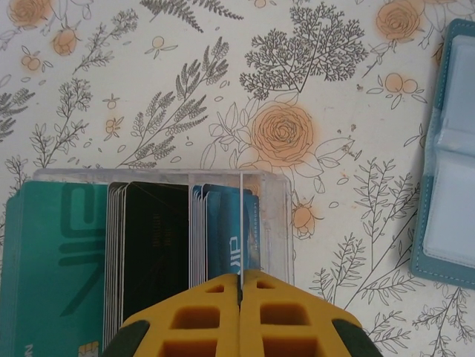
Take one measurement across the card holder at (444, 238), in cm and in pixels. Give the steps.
Real span ~ 13.4 cm
Opposite edges: (442, 56), (442, 281)
Span in pixels = 281 - 56 = 225 px
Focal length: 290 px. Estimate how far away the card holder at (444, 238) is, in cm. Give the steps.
Depth = focal length * real span / span in pixels = 290 * 13.4 / 225 = 17.3 cm
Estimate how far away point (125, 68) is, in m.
0.195
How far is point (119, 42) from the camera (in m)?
0.198
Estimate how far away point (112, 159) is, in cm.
18.9
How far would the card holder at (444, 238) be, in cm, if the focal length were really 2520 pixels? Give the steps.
Depth = focal length * real span / span in pixels = 2520 * 13.4 / 225 = 150.1 cm
